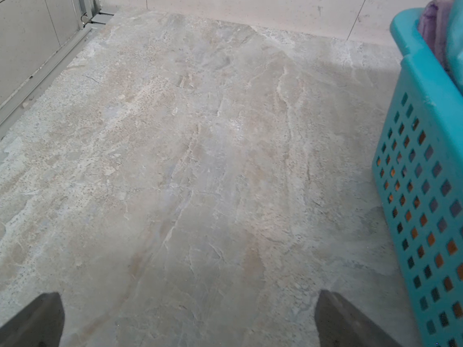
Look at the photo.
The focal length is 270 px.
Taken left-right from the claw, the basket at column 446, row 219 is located 12 centimetres to the right.
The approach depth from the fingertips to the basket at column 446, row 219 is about 4 centimetres.
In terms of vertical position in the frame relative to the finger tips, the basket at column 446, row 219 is further up.
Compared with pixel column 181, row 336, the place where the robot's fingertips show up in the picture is higher.
